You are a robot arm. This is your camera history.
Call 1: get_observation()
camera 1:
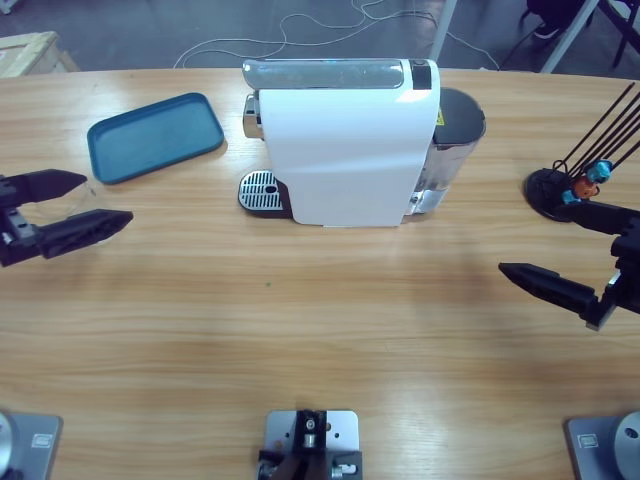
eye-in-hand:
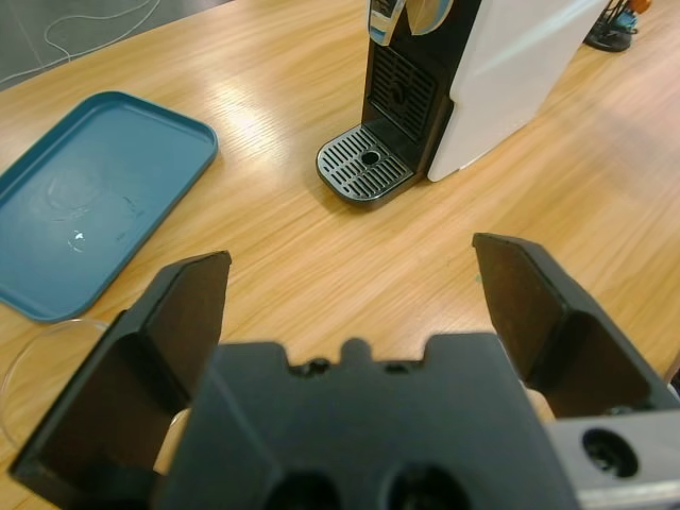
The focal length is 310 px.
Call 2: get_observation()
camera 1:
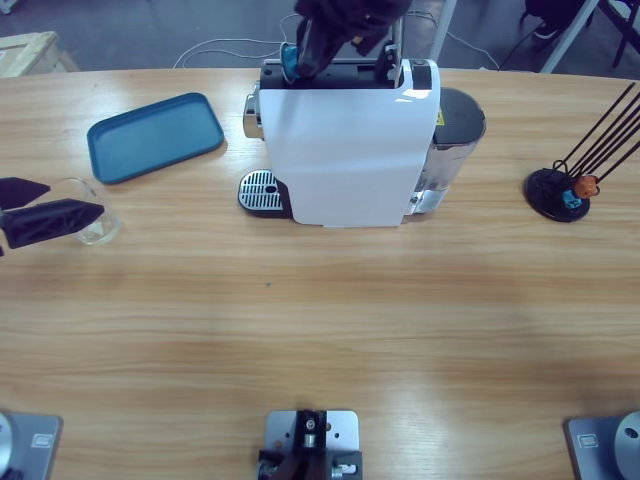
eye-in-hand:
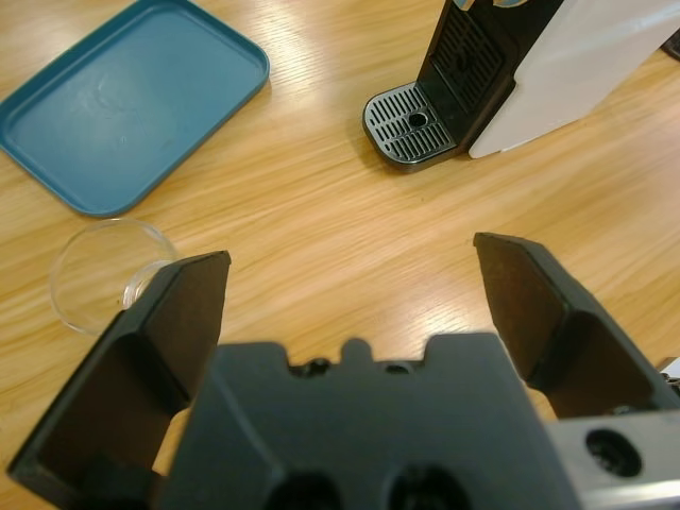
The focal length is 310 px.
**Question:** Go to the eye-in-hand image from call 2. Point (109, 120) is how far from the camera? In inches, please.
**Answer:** Looking through the camera, point (109, 120) is about 11.7 in away.

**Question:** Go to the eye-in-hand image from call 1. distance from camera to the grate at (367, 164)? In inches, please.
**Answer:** Measured from the camera, the grate at (367, 164) is 12.3 in away.

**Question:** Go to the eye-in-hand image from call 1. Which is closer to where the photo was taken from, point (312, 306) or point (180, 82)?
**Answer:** When point (312, 306) and point (180, 82) are compared by distance to the camera, the closer is point (312, 306).

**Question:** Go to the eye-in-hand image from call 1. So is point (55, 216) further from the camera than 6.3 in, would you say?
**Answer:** yes

